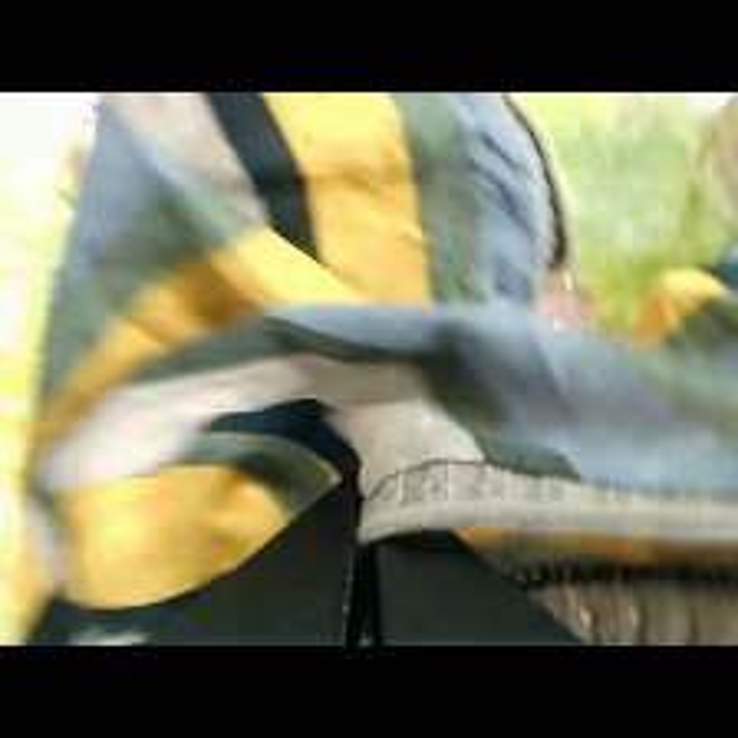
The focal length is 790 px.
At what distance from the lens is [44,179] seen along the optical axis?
0.188m
